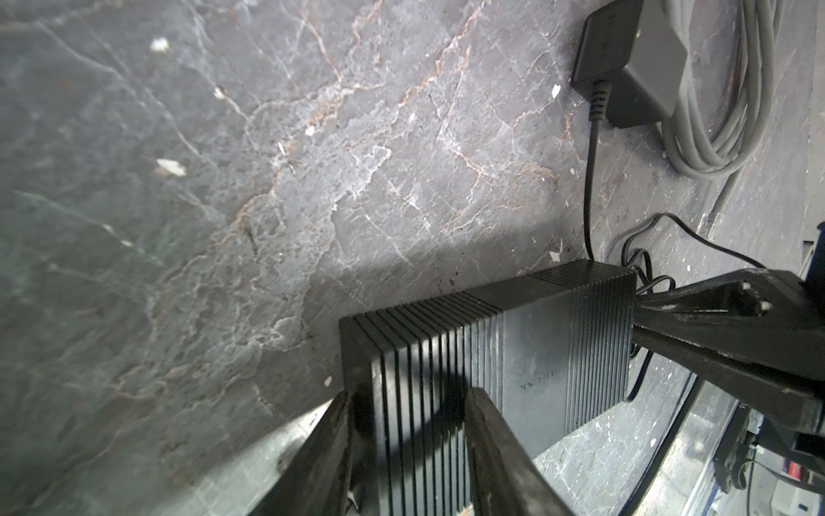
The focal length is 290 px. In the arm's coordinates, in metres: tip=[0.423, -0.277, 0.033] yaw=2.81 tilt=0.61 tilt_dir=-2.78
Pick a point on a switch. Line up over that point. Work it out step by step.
Switch: pixel (527, 353)
Going straight down, the gripper lands at: (408, 411)
Offset right in the picture ≈ 0.046 m
Offset up in the picture ≈ 0.012 m
Picture right, in the arm's axes = (cos(yaw), sin(yaw)) = (cos(2.81), sin(2.81)) = (-0.946, 0.326)
Picture up, in the arm's axes = (-sin(yaw), cos(yaw)) = (-0.326, -0.946)
Move = offset right × picture right + offset up × picture up = 0.046 × (-0.946, 0.326) + 0.012 × (-0.326, -0.946) = (-0.047, 0.004) m
Target = tip + move = (0.423, -0.277) + (-0.047, 0.004) = (0.376, -0.273) m
Length of the move = √((-0.047)² + 0.004²) = 0.047 m
Already lined up (within 0.02 m)? 0.047 ≥ 0.02, so no
